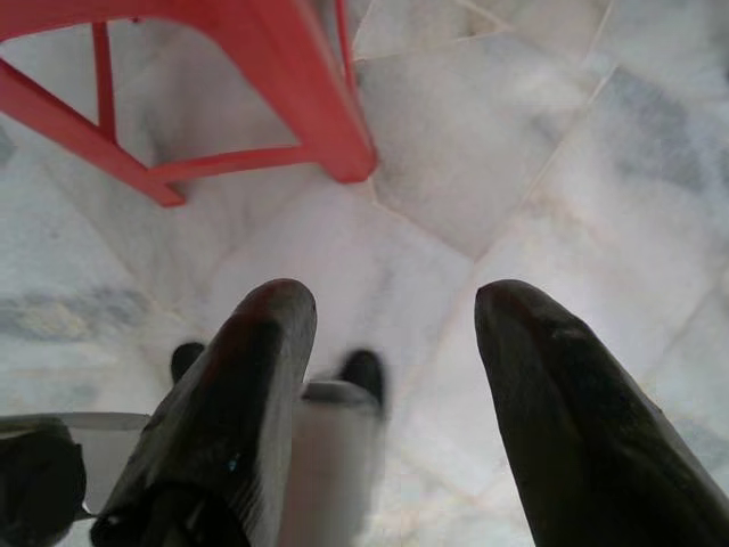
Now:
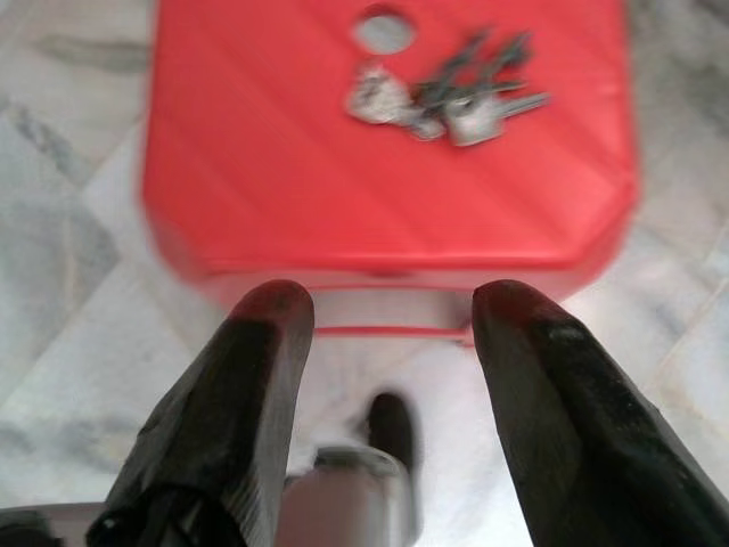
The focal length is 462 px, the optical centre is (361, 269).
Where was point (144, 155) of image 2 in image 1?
out of view
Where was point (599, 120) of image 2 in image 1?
out of view
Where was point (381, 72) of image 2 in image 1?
out of view
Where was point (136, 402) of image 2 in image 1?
[51, 276]
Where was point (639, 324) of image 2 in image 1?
[515, 138]
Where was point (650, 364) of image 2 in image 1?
[529, 176]
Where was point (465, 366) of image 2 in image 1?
[343, 202]
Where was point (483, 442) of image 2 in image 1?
[367, 271]
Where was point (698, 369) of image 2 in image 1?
[577, 175]
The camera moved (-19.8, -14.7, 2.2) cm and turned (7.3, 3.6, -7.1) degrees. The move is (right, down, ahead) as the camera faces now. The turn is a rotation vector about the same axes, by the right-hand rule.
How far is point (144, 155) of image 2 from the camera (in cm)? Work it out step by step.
Same point in image 1: out of view, so can't triangulate
Estimated depth ~ 24.5 cm
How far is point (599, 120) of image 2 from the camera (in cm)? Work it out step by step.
Same point in image 1: out of view, so can't triangulate
Estimated depth ~ 23.5 cm
